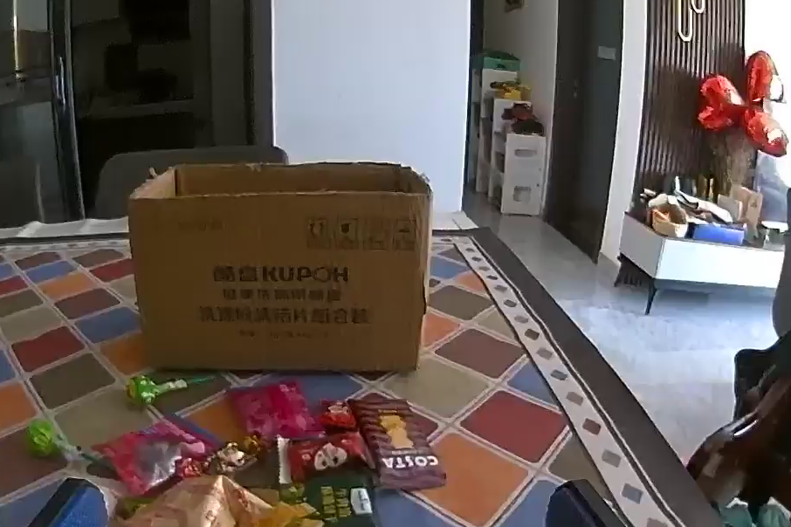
Planning a pinch grasp: is the cardboard box narrower than the 9.9cm finger gap? Yes or no? -> No
Camera-to-cardboard box range? -> 40.3cm
